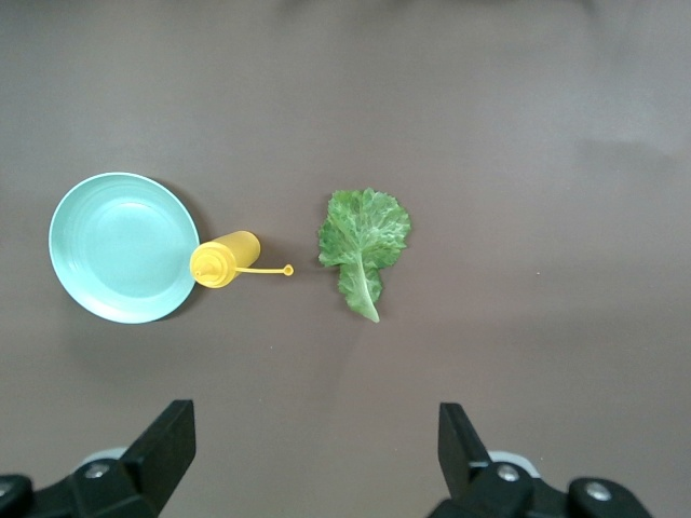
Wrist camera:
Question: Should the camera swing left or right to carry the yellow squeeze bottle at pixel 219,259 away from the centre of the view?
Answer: right

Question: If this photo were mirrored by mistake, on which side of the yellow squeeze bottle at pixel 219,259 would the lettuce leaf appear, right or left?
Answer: left

